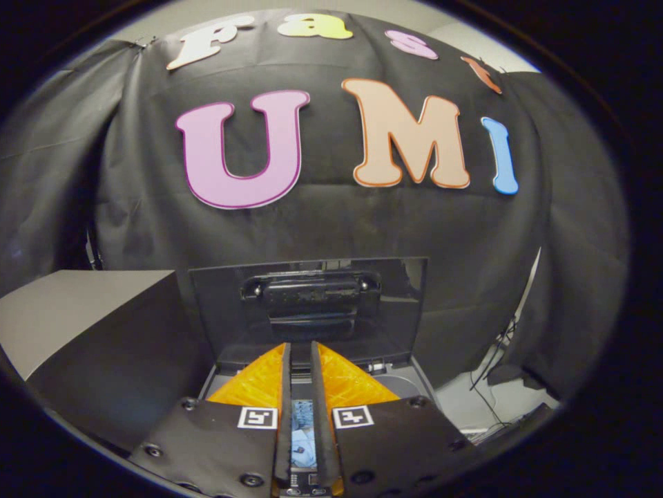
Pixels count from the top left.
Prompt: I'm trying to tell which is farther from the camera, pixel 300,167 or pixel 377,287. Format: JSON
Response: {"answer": "pixel 300,167"}

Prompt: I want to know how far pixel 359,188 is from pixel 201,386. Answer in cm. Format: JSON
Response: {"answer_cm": 53.6}

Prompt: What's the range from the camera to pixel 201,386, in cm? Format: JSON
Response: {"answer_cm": 27.4}

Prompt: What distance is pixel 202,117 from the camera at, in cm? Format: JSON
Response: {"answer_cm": 36.4}

